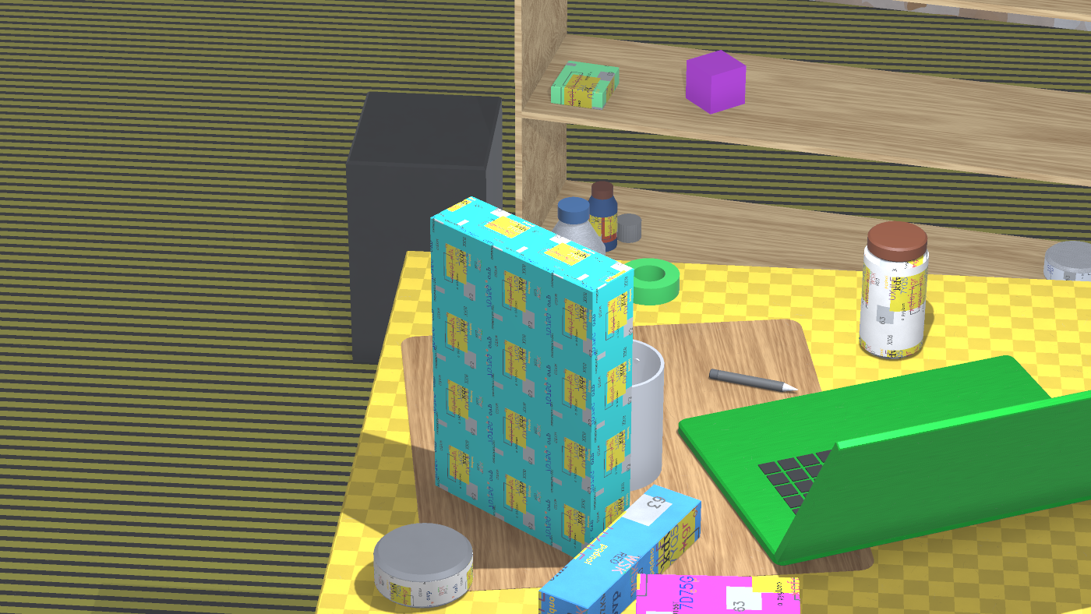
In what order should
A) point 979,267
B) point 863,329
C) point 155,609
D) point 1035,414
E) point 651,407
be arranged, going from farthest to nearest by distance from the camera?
point 979,267 → point 155,609 → point 863,329 → point 651,407 → point 1035,414

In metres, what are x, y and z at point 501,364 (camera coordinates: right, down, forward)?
(-0.038, 0.049, 2.774)

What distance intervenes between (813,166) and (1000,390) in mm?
2234

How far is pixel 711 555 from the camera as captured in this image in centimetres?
281.1

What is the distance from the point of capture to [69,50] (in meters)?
5.597

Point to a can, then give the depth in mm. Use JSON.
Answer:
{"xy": [423, 565], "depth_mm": 2738}

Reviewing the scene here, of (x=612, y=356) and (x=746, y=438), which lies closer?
(x=612, y=356)

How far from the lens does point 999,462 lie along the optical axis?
2742mm

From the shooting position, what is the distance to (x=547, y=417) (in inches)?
108.60

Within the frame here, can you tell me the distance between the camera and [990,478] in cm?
276.9

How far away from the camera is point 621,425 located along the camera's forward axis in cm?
275.7

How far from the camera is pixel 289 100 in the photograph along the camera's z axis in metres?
5.433

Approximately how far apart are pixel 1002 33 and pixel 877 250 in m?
2.697

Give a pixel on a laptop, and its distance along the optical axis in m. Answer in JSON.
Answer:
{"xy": [897, 464], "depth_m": 2.674}

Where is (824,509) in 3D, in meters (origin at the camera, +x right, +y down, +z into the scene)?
(0.234, 0.170, 2.714)

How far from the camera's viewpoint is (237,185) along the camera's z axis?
5.178 m

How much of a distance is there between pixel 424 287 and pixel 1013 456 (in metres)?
0.715

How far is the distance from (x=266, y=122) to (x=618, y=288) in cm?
274.8

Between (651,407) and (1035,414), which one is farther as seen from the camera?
(651,407)
